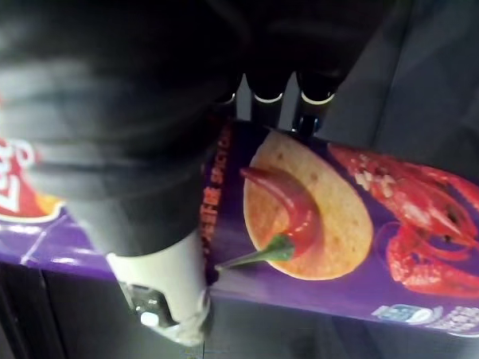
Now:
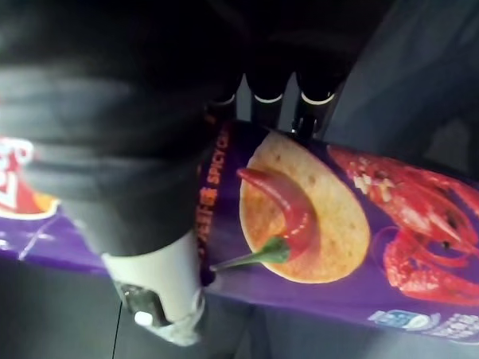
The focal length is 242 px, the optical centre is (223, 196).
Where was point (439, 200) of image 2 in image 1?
moved
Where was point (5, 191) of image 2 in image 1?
moved
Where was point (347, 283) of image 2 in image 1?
moved
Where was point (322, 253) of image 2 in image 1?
moved
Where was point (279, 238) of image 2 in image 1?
moved
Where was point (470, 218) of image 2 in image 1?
moved
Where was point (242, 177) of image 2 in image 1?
moved
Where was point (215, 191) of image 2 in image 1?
moved
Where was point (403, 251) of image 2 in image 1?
moved
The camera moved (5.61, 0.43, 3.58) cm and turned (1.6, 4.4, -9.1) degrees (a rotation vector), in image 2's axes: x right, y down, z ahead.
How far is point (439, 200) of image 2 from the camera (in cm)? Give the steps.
In image 1: it moved, so can't triangulate
Depth by eye ≈ 9.4 cm
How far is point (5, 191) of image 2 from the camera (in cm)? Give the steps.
In image 1: it moved, so can't triangulate
Depth by eye ≈ 7.7 cm
